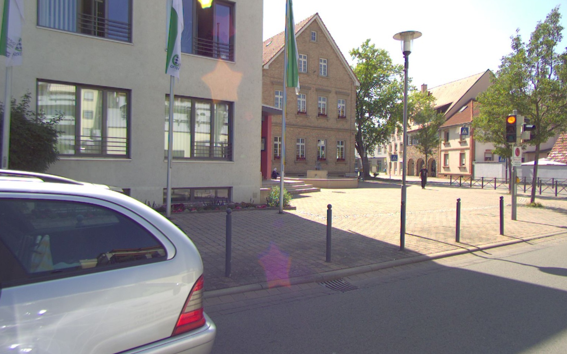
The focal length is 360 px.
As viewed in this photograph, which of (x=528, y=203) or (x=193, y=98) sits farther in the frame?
(x=528, y=203)

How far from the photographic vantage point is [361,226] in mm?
9040

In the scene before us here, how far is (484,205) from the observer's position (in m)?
14.9

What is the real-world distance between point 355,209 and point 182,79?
6.79 meters

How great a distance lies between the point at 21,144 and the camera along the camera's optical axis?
24.6 feet

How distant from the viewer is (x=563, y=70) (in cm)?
1404

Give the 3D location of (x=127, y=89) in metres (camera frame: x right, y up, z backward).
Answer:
(-4.54, 2.45, -10.24)

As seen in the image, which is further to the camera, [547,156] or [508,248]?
[547,156]

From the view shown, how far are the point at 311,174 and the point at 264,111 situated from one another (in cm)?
804

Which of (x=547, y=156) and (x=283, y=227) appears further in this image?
(x=547, y=156)

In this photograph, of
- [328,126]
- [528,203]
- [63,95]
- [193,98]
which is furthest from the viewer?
[328,126]

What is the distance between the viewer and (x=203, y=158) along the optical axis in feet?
38.1

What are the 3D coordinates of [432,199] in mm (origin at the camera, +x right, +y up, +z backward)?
(6558, -933, -16469)

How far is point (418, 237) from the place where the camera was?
7.79m

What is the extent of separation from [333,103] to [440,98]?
102ft

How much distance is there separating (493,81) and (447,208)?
6884 mm

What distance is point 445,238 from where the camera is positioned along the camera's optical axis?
7.82 meters

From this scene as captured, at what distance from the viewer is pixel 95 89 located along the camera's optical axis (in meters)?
10.2

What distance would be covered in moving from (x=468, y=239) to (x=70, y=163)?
9.85m

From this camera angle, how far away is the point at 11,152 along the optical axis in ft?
24.0

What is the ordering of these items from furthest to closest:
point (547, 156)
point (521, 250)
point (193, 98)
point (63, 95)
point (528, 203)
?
point (547, 156), point (528, 203), point (193, 98), point (63, 95), point (521, 250)

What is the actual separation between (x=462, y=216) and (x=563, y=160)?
1268 inches

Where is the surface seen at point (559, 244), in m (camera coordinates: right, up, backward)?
(5.72, -1.34, -7.94)
